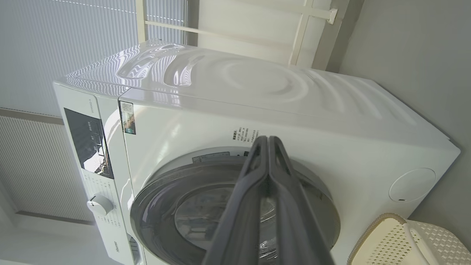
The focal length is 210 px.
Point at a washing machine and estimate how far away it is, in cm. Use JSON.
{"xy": [169, 106], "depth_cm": 35.5}
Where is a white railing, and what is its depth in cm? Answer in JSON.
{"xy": [305, 9], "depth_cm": 97.5}
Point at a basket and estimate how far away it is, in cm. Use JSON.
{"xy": [385, 248], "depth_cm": 49.7}
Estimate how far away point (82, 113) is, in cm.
36.2
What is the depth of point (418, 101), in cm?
56.1
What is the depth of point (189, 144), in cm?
38.9
